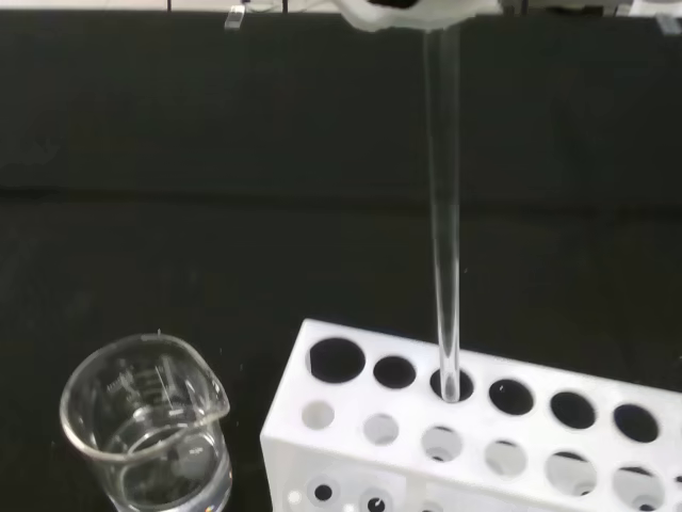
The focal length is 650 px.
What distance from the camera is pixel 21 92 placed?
656 millimetres

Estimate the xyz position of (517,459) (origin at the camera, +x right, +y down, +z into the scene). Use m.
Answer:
(0.077, 0.090, 0.291)

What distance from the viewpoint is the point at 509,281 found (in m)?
0.48

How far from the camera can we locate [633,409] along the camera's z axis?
1.026ft

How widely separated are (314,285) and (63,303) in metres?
0.18

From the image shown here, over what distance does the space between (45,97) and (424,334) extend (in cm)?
45.7

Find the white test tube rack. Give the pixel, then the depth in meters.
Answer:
[469, 437], 0.297 meters

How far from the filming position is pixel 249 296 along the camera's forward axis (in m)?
0.47

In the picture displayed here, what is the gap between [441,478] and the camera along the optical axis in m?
0.28

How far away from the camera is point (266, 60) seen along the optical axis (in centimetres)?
69.9

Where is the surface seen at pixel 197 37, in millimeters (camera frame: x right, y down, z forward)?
(-164, -245, 732)

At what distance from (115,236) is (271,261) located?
127 mm

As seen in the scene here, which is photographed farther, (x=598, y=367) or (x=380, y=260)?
(x=380, y=260)

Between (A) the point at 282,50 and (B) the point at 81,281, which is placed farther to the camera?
(A) the point at 282,50

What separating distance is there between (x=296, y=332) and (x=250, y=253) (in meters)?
0.09

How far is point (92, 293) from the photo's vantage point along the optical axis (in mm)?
474

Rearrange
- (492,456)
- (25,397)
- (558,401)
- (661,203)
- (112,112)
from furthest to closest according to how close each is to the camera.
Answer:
(112,112)
(661,203)
(25,397)
(558,401)
(492,456)

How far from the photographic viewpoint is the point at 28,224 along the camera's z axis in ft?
1.72

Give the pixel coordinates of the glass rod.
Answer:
[443, 213]
